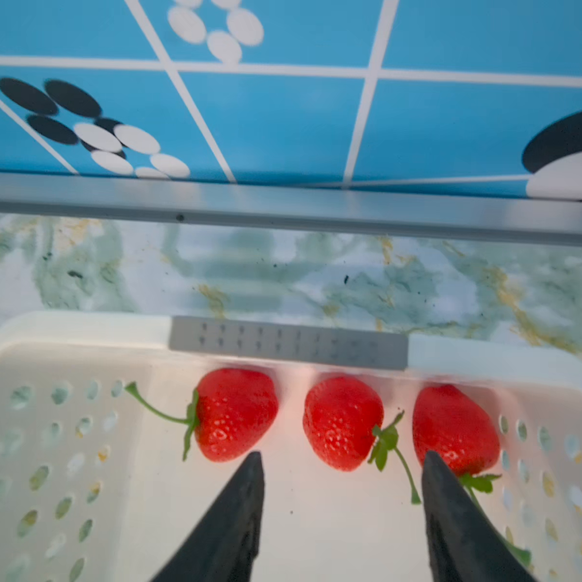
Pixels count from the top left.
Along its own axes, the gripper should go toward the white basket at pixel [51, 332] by four inches to the left and one inch up.
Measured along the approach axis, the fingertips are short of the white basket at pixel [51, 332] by one inch.
